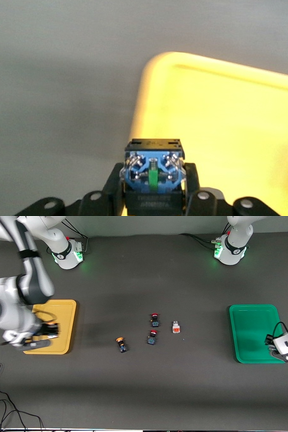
[request] From where this photo was taken, how far away is the black-bodied button @ 154,176, in centimeters? Roughly is fine.
[reply] Roughly 14 centimetres from the viewpoint.
[request] From where this photo was taken, how far away is the yellow tray @ 247,125, in centimeters? Roughly is fine.
[reply] Roughly 34 centimetres from the viewpoint.
[request] From where this photo was taken, how far away is the point at 287,13, in centimeters? Roughly is fine.
[reply] Roughly 29 centimetres from the viewpoint.
[request] From where this photo was taken, how far away is the point at 172,8, in centimeters? Roughly is fine.
[reply] Roughly 30 centimetres from the viewpoint.
